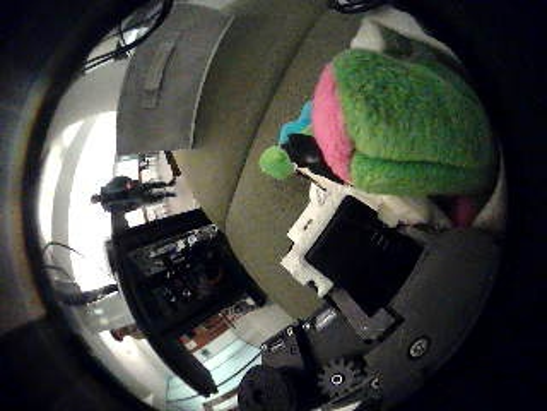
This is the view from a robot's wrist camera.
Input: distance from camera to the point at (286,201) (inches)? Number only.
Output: 5.6
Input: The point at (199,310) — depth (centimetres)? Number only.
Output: 19.1
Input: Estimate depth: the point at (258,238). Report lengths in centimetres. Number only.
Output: 18.7
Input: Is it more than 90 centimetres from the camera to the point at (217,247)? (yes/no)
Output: No.
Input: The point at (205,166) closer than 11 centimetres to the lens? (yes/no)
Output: No.
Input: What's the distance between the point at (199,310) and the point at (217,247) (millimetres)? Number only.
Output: 369
